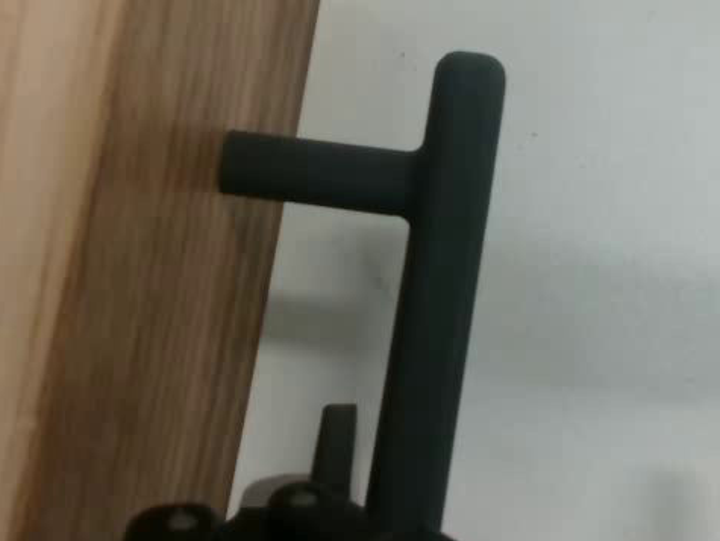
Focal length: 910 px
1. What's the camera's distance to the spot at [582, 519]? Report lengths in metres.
Around 0.237 metres
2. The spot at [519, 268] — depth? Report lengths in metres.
Around 0.249 metres
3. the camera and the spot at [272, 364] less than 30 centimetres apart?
Yep
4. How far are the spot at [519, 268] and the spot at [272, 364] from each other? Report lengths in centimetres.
Around 7.3 centimetres
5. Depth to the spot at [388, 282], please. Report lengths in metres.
Around 0.255 metres
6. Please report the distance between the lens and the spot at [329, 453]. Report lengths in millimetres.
Around 153 millimetres
